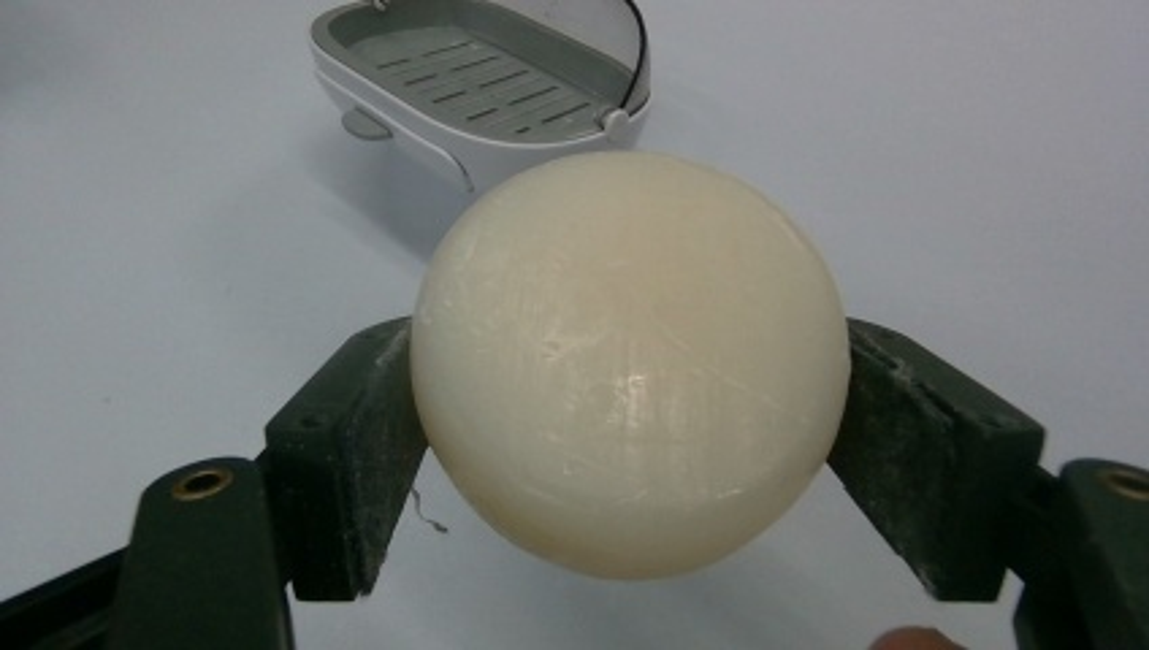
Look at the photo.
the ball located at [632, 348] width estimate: 6.1 cm
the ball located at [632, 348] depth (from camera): 7.6 cm
